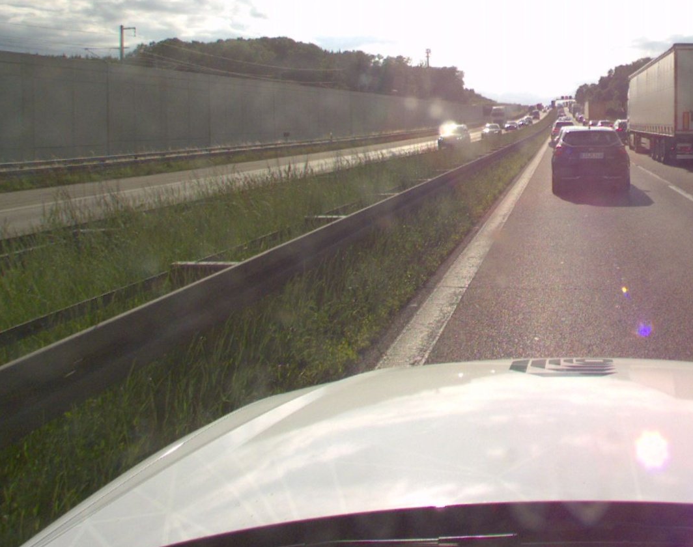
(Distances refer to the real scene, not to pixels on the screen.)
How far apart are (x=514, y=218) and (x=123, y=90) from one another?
115 feet

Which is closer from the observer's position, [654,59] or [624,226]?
[624,226]

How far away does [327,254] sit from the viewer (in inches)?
224

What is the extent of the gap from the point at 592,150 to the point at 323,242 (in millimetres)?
8702

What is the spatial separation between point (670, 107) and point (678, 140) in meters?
1.92

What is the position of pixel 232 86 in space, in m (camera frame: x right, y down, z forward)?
(-8.25, -13.89, 51.19)

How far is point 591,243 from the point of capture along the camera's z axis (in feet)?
24.8

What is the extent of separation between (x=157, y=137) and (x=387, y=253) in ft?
131

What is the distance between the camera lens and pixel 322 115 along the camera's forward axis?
67.8m

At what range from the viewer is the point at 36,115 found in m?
35.1

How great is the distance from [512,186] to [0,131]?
26569 mm

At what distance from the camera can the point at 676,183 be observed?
13.8 metres

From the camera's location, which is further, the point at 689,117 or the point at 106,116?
the point at 106,116

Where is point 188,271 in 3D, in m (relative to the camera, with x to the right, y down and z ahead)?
(-0.85, -0.04, 4.30)

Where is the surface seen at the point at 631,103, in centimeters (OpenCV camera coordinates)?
(1418, -803, 2915)

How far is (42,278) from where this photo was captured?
4028 millimetres

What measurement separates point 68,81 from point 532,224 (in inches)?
1301

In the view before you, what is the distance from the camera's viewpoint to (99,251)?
5.18m

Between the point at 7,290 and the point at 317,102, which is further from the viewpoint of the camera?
the point at 317,102

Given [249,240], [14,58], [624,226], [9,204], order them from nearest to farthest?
[249,240]
[624,226]
[9,204]
[14,58]

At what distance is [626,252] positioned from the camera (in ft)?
22.7

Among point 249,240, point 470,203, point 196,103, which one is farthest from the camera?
point 196,103

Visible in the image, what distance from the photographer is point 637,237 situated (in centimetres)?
772
